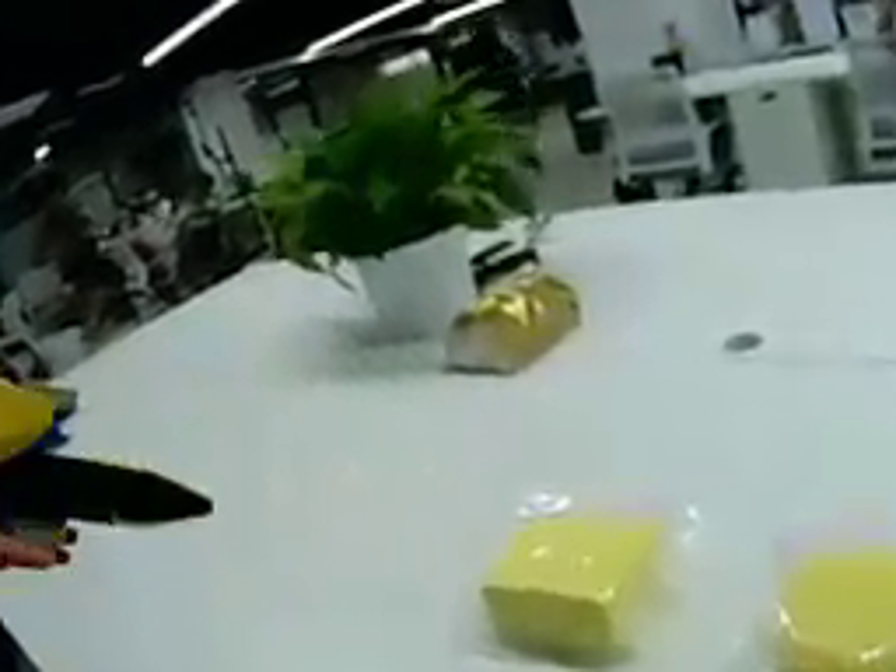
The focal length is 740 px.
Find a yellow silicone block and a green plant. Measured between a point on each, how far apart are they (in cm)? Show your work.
Yellow silicone block: pixel (565, 593), depth ≈ 38.7 cm
Green plant: pixel (425, 159), depth ≈ 88.0 cm
Difference across the image ≈ 41.9 cm
Depth difference = 88.0 − 38.7 = 49.3 cm
Straight-line distance = √(difference across the image² + depth difference²) = √(41.9² + 49.3²) = 64.7 cm
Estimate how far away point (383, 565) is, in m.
0.542
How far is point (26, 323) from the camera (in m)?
4.881
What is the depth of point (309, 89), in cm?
517.1
